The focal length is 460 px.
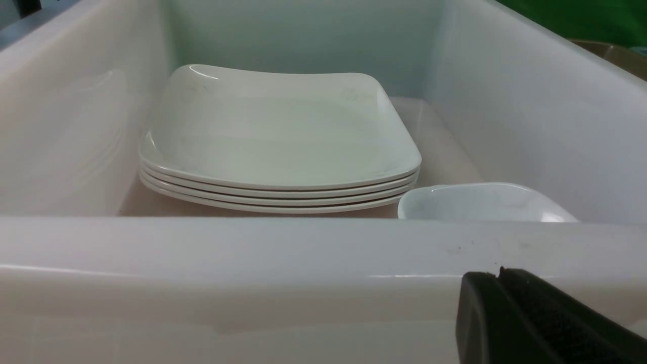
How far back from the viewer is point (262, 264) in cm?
14.1

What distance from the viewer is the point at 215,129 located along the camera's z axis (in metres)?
0.44

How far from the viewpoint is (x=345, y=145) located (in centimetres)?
43.6

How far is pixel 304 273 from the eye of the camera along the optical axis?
0.457 feet

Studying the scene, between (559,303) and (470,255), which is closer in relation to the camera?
(559,303)

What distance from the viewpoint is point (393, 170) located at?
14.56 inches

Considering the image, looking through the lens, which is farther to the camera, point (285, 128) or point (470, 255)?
point (285, 128)

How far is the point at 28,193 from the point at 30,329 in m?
0.14

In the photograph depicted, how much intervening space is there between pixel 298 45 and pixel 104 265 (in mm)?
486

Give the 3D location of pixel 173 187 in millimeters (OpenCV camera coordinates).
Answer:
(-116, 0, 349)

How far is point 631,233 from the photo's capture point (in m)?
0.16

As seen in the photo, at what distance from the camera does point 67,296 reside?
13.7 cm

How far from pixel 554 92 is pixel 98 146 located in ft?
1.15

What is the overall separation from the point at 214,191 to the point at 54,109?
0.12 m

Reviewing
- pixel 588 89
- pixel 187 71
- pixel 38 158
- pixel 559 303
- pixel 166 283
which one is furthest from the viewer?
pixel 187 71

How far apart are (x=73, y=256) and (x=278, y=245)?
61 mm

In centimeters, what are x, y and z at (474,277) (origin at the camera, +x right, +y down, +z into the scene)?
(3.6, 2.2, 11.0)

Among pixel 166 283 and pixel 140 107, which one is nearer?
pixel 166 283

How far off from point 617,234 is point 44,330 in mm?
194

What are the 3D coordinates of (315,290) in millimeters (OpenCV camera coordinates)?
(-3, 31, 138)

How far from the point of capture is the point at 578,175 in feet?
1.08

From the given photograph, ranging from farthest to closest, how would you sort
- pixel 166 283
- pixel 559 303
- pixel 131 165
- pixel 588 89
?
pixel 131 165
pixel 588 89
pixel 166 283
pixel 559 303

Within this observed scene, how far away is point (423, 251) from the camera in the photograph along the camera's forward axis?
0.15 m
